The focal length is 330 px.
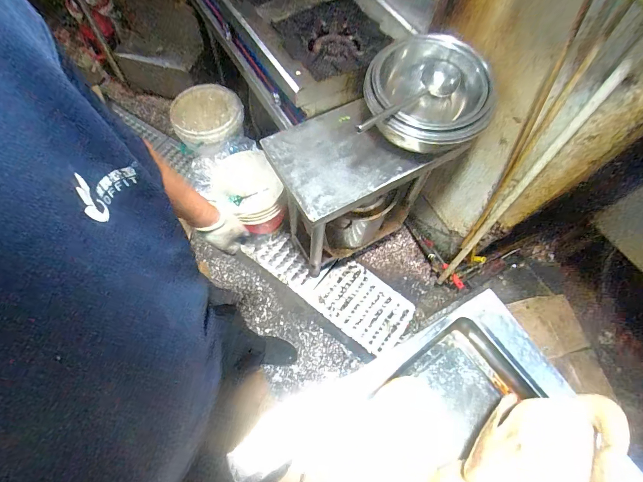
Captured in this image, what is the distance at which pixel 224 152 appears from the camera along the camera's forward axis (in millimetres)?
1361

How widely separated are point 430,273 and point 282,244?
706 millimetres

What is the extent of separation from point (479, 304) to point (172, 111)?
61.33 inches

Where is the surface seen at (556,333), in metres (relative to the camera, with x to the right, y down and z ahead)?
(1.046, 0.412, 1.487)

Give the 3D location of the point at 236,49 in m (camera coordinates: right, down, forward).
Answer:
(-0.322, -0.726, 1.269)

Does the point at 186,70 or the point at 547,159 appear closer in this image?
the point at 547,159

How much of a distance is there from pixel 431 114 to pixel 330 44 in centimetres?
40.0

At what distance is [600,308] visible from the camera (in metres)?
1.564

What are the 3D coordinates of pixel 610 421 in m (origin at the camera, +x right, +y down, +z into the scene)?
(0.429, 0.269, 0.497)

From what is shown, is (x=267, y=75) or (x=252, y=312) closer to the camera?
(x=267, y=75)

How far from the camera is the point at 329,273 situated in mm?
1529

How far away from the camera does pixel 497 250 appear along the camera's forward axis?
5.167 ft

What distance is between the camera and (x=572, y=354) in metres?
1.439

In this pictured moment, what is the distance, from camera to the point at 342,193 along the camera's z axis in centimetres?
91.4

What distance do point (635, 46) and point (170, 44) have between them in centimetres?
197.4

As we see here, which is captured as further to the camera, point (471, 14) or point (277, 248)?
point (277, 248)

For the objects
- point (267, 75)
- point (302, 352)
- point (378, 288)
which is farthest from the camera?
point (378, 288)

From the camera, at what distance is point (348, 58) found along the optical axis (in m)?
1.096

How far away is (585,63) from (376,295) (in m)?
1.054

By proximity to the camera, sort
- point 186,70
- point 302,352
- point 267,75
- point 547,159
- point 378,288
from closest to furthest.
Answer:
1. point 547,159
2. point 267,75
3. point 302,352
4. point 378,288
5. point 186,70

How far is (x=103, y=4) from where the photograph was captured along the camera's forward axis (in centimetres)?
182.4

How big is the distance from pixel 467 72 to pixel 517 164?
318 millimetres

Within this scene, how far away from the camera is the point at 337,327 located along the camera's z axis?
1438mm
